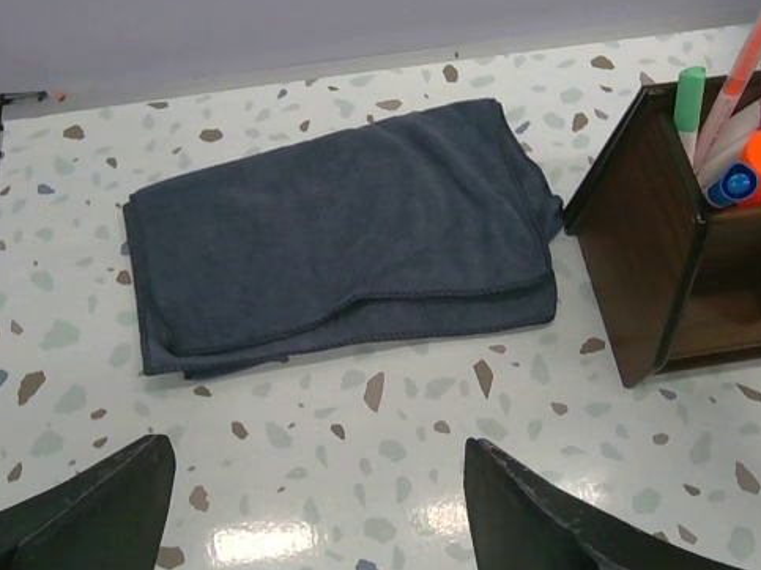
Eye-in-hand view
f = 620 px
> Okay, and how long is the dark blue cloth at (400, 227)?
I'd say 31.3 centimetres.
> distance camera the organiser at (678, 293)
32.7 centimetres, roughly.
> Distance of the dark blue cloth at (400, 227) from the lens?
44.4 centimetres or so.
